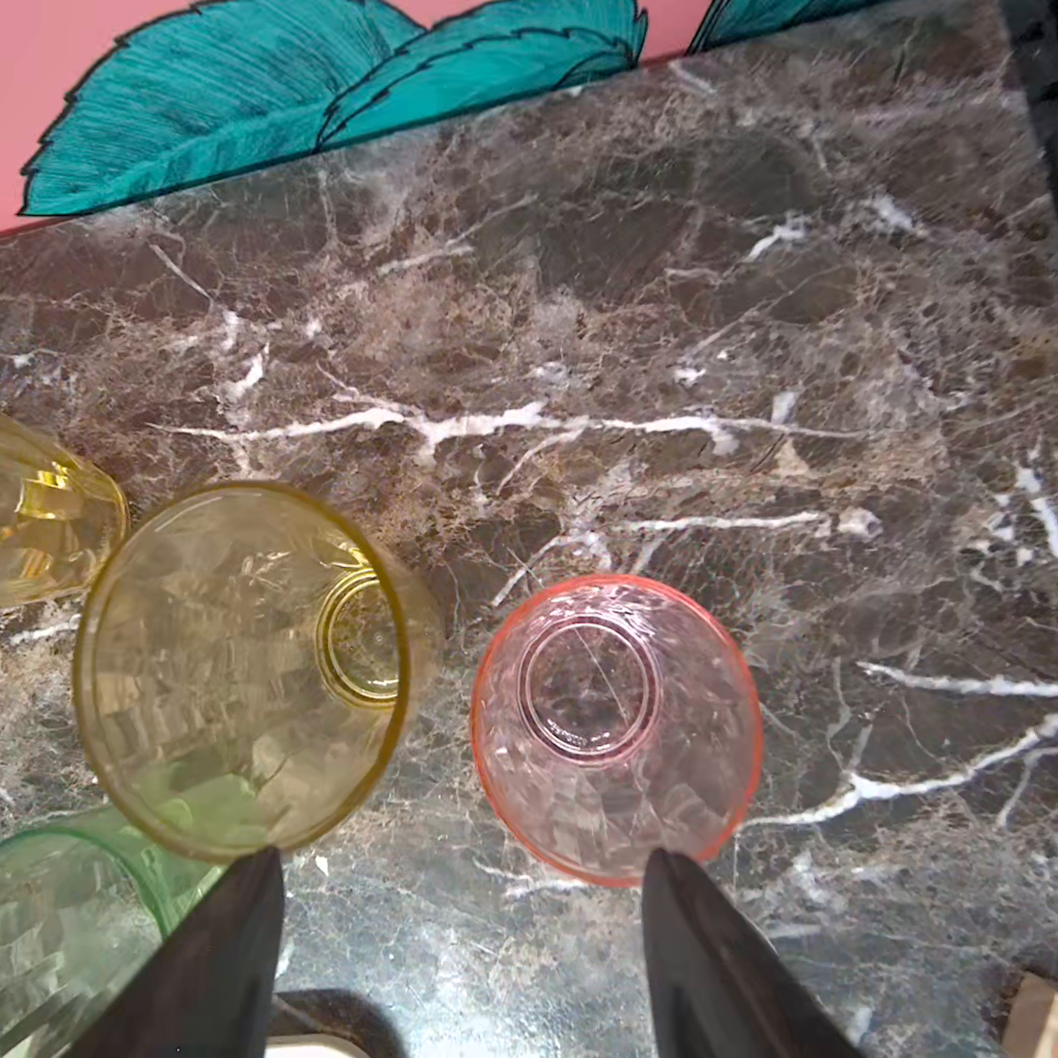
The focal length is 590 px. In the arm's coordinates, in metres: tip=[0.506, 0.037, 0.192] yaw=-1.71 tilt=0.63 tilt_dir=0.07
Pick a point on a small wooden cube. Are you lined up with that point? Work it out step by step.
Small wooden cube: pixel (1055, 1026)
Where the gripper would land, going straight down: (500, 770)
Gap right in the picture ≈ 0.197 m
Gap up in the picture ≈ -0.092 m
Picture right, in the arm's axes = (cos(yaw), sin(yaw)) = (cos(-1.71), sin(-1.71)) = (-0.139, -0.990)
Picture up, in the arm's axes = (-sin(yaw), cos(yaw)) = (0.990, -0.139)
Move = gap right × picture right + gap up × picture up = 0.197 × (-0.139, -0.990) + (-0.092) × (0.990, -0.139) = (-0.118, -0.182) m
Goal = tip + move = (0.506, 0.037) + (-0.118, -0.182) = (0.388, -0.145) m
Distance to move = √((-0.118)² + (-0.182)²) = 0.217 m
Lined up (within 0.02 m)? 0.217 ≥ 0.02, so no
